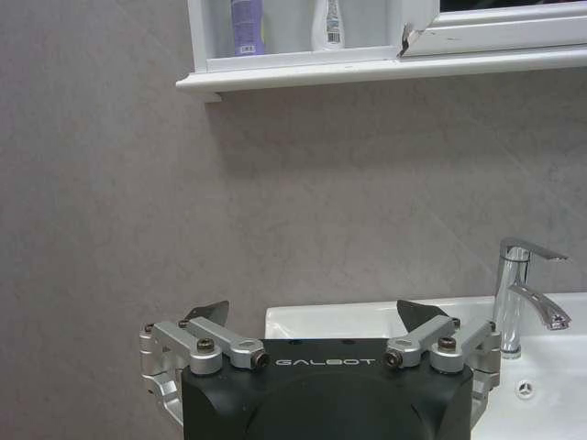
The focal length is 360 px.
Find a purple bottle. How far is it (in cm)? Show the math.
Position in the image: (243, 41)
Edges: (233, 28), (261, 27)
Size in the image = sqrt((261 - 233)^2 + (28 - 27)^2) = 28 px
True size: about 4.1 cm
Distance from the camera = focal length * true size / size in the image = 360 * 4.1 / 28 = 52.7 cm
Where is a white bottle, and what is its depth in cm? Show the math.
Position in the image: (326, 27)
Edges: (313, 25), (343, 25)
Size in the image = 343 - 313 = 30 px
True size: about 4.3 cm
Distance from the camera = focal length * true size / size in the image = 360 * 4.3 / 30 = 51.6 cm
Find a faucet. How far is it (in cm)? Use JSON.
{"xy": [516, 251], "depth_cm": 53.6}
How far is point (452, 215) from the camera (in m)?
0.62
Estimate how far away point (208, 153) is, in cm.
61.3
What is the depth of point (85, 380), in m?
0.71
